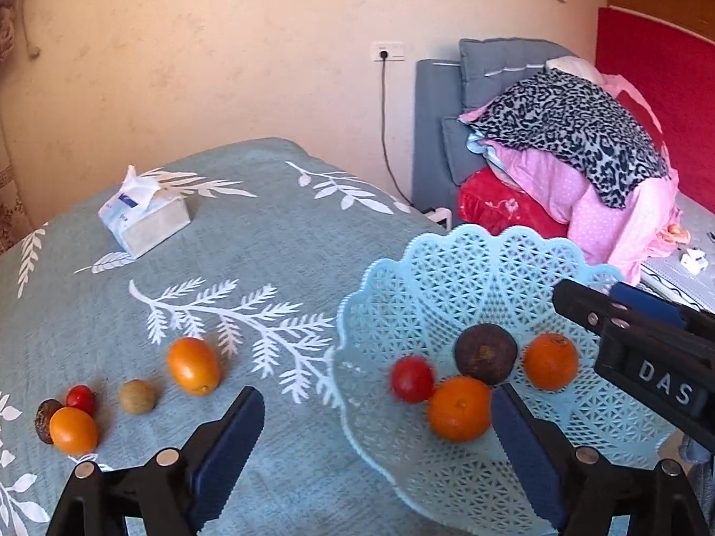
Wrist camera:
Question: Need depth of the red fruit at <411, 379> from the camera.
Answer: 18.3 cm

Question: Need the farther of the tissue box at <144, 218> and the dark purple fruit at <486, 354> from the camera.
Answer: the tissue box

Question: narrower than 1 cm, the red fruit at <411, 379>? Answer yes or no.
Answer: no

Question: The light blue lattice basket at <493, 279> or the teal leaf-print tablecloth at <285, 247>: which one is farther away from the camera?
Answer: the teal leaf-print tablecloth

